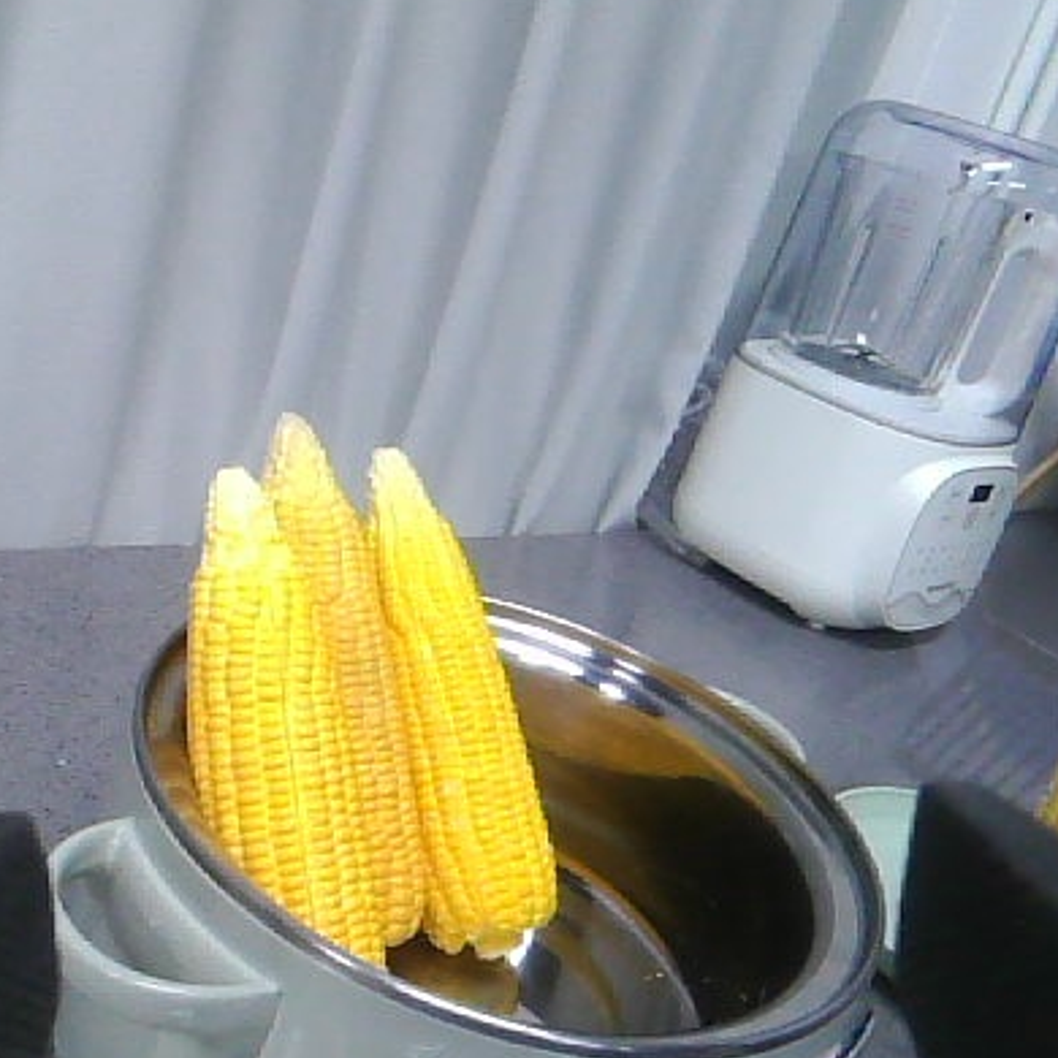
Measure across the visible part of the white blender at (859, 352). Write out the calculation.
True span ≈ 20.7 cm
Edge pixels: (760, 309), (1021, 423)
Span in the image = sqrt((1021 - 760)^2 + (423 - 309)^2) = 285 px
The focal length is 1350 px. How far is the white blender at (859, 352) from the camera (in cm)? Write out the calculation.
Depth = focal length * true span / span in the image = 1350 * 20.7 / 285 = 98.1 cm
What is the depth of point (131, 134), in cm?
66.5
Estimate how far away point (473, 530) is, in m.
0.961
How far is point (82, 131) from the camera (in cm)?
65.2
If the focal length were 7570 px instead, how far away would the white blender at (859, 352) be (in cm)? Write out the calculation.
Depth = focal length * true span / span in the image = 7570 * 20.7 / 285 = 549.8 cm
